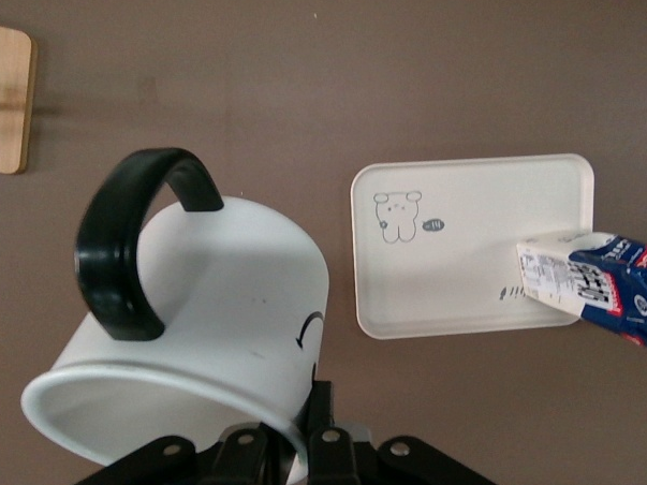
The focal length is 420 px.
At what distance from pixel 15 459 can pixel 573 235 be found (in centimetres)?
74.8

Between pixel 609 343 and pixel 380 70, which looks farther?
pixel 609 343

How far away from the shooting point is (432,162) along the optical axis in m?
0.511

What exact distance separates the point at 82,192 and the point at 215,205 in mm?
428

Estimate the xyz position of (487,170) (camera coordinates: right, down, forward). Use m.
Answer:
(0.205, -0.090, 0.515)

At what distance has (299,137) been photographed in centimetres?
50.4

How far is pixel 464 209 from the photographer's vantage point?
520 mm

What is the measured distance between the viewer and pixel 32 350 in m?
0.522

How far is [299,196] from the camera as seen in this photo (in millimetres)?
512

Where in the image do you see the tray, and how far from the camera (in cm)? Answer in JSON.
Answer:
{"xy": [468, 202], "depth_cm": 51.9}

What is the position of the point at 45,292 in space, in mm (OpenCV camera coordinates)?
(-343, 62, 514)

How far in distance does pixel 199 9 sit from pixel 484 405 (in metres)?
0.613

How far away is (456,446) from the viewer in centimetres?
55.9

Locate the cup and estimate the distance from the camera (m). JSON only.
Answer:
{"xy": [200, 307], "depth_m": 0.130}

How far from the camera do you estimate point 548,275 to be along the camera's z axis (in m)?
0.474

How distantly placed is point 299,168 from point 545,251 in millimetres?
302

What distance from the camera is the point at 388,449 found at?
10.9 centimetres

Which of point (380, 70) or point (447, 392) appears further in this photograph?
point (447, 392)
